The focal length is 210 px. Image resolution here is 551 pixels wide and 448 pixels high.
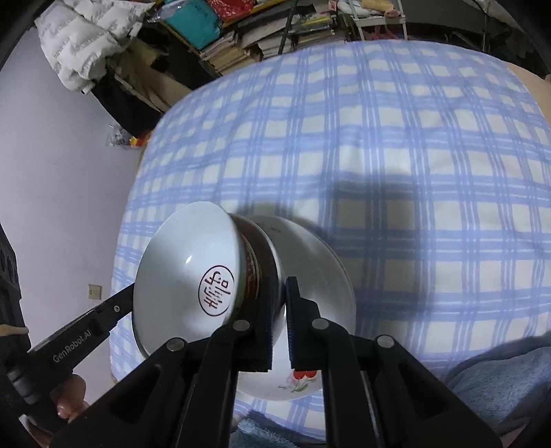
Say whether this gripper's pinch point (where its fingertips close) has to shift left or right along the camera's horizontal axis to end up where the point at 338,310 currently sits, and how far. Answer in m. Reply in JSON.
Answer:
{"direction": "right", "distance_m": 0.045}

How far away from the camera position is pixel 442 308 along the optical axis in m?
0.136

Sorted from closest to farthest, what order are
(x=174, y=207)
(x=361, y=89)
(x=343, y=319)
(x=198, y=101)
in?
(x=343, y=319) < (x=361, y=89) < (x=174, y=207) < (x=198, y=101)

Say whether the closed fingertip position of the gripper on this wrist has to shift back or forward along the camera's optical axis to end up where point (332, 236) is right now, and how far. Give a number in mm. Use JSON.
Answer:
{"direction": "forward", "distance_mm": 68}

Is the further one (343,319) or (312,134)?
(312,134)

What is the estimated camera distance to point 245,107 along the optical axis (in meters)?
0.300

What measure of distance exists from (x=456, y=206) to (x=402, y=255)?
0.075 metres

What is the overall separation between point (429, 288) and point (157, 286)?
0.780 ft

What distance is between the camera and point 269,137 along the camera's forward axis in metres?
0.257

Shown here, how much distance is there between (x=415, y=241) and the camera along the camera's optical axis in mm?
163

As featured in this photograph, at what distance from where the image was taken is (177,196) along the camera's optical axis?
12.46 inches

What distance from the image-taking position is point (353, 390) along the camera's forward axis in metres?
0.044

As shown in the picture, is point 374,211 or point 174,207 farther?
point 174,207

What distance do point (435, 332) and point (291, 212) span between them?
190mm

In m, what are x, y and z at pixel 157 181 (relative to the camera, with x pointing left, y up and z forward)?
(0.229, 0.092, 0.363)

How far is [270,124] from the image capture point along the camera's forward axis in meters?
0.261

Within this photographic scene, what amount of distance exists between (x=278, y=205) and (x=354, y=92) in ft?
0.588

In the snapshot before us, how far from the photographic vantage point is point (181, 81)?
2.688 ft

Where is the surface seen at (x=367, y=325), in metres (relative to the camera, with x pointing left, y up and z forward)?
(-0.085, -0.089, 0.167)

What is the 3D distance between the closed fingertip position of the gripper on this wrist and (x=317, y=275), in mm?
38

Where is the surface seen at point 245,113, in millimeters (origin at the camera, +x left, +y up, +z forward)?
(46, 176, 290)

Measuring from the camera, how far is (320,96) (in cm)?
24.4

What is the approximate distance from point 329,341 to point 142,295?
0.512 feet

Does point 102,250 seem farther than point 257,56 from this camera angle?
Yes

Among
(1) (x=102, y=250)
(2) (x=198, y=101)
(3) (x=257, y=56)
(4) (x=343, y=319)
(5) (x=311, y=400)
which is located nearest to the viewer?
(4) (x=343, y=319)

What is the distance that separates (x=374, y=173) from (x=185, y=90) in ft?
3.549

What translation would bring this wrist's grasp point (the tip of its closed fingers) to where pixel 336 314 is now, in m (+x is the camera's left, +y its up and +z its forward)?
(-0.045, -0.027, 0.015)
